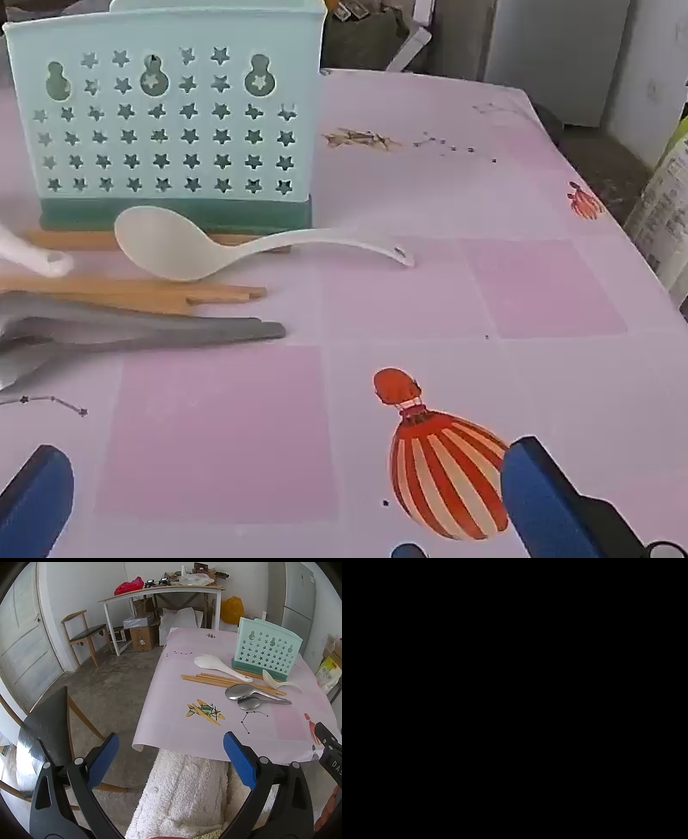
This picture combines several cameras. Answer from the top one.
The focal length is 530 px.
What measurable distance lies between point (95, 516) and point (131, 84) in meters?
0.22

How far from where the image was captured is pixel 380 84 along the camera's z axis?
1.976ft

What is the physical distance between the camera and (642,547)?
6.9cm

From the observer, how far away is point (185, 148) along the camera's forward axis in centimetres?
29.5

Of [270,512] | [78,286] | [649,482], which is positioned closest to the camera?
[270,512]

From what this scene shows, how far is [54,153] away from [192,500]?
0.23 m

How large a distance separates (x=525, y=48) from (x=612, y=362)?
178.3cm

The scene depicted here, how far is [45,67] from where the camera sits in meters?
0.25

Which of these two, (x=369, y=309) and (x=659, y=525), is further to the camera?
(x=369, y=309)

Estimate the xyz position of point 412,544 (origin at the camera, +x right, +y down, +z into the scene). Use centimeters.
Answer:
(2.9, 10.2, 18.6)

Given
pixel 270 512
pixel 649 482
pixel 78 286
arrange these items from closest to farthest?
pixel 270 512, pixel 649 482, pixel 78 286

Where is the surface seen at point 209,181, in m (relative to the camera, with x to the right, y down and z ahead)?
(-0.080, -0.060, 0.310)

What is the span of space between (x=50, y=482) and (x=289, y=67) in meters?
0.24

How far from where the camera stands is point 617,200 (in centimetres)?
154.9

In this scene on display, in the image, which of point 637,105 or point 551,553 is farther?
point 637,105

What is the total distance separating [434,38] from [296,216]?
2.11 metres

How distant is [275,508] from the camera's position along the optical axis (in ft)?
0.63

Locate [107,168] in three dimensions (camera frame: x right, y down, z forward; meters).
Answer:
(-0.143, -0.070, 0.298)

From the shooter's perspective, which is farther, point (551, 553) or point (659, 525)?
point (659, 525)

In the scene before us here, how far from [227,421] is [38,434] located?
0.09 metres

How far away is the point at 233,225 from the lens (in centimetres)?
32.9

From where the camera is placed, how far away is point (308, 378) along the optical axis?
24.7 cm

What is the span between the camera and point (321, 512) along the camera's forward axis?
0.19 metres
